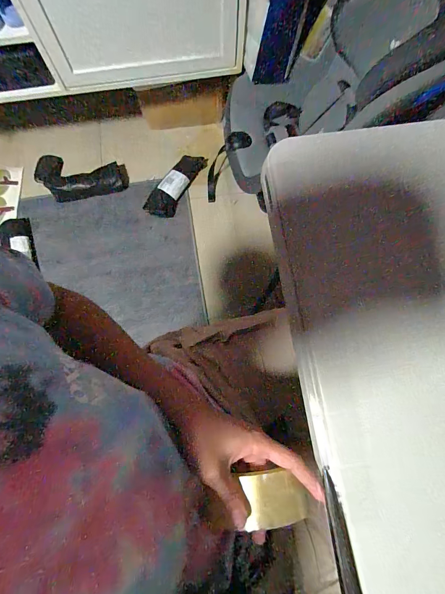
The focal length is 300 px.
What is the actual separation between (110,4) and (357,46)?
0.693 meters

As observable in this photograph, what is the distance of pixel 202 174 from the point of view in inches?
46.51

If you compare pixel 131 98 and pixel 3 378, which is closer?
pixel 3 378

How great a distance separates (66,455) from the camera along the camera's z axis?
0.648ft

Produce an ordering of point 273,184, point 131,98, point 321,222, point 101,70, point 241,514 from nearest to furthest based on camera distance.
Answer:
point 241,514 < point 273,184 < point 321,222 < point 101,70 < point 131,98

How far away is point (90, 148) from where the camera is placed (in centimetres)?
131.8

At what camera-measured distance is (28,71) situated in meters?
0.882

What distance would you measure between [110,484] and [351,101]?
1172mm

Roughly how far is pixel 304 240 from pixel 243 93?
855 millimetres

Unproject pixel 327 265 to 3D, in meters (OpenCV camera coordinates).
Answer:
(0.186, -0.056, 0.532)

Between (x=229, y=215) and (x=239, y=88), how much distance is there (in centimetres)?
43.9

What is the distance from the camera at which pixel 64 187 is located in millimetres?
1182

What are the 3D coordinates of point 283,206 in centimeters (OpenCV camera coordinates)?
(9.6, -14.3, 47.8)

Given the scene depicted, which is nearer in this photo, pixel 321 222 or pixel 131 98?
pixel 321 222

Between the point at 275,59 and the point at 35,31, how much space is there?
68.6cm

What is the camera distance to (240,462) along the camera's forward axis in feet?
1.103

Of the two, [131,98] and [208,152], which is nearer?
[131,98]

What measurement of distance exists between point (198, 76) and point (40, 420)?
1.120 meters

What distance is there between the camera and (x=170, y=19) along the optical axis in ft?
2.694

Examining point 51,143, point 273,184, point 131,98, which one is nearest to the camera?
point 273,184

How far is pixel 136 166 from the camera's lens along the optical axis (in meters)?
1.376

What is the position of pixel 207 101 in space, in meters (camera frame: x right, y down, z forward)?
(-0.057, -0.744, 1.144)

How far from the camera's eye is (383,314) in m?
0.523
